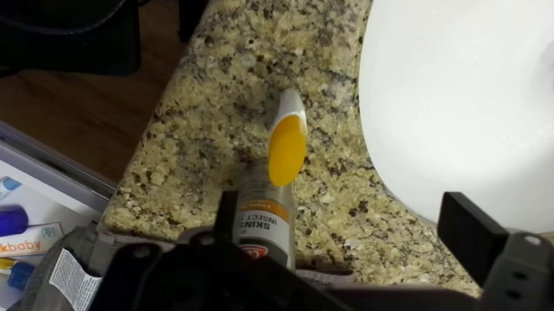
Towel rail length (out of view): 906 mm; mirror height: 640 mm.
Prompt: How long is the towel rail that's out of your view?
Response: The towel rail is 906 mm long.

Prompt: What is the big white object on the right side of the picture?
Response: It is a white sink basin.

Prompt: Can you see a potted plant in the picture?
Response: No, there isn't one.

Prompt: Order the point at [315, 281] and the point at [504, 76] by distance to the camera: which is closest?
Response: point at [504, 76]

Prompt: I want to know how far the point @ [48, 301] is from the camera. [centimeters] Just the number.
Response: 38.9

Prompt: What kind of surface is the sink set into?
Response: It is set into a speckled, granite-look countertop in tan, brown and black.

